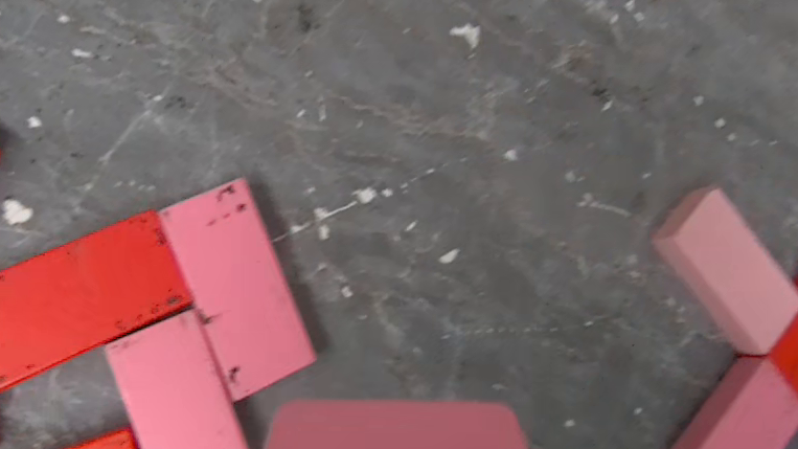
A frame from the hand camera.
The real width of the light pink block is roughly 3.4 centimetres.
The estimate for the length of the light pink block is 6.4 centimetres.
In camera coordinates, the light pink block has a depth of 27.7 centimetres.
